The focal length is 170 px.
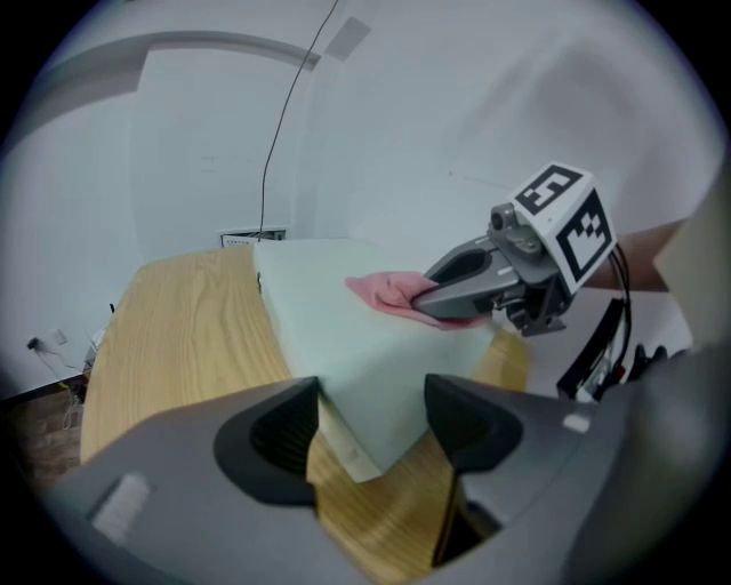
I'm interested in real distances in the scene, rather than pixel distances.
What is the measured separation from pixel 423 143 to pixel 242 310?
0.500m

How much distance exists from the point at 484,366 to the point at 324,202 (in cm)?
75.3

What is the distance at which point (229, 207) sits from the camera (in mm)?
532

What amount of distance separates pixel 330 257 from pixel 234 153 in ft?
2.146

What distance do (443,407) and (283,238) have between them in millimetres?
884

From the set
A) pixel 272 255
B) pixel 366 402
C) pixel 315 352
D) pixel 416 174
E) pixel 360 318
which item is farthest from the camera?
pixel 416 174

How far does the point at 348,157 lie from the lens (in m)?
0.507

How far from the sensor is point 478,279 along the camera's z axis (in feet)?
0.444

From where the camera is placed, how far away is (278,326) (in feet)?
0.507

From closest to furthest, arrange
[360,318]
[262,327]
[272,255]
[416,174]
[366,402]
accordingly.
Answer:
[366,402], [360,318], [262,327], [272,255], [416,174]

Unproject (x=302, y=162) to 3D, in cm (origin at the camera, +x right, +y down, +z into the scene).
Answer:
(-27.3, -53.7, 59.0)

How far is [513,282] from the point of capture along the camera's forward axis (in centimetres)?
11.0

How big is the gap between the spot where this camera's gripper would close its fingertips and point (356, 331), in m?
0.042

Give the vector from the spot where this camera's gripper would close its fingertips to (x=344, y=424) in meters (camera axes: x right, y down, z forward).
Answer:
(-0.021, 0.019, -0.030)

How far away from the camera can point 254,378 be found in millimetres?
137

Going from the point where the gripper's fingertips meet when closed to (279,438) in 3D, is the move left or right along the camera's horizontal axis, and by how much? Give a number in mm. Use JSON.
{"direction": "left", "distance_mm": 41}

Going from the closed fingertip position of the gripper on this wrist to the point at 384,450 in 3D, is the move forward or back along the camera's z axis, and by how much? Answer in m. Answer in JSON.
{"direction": "back", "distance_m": 0.042}

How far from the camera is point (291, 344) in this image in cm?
12.5

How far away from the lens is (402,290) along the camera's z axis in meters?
0.171

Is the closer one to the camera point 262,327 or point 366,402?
point 366,402

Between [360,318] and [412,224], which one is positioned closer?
[360,318]

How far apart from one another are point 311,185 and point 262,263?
64.1cm

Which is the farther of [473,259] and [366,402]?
[473,259]

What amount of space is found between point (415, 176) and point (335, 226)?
37.5 cm

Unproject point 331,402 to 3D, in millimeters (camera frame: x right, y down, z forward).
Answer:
(-22, 68, 94)

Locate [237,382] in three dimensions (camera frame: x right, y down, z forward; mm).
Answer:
(-124, 85, 129)

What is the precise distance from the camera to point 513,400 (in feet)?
0.149
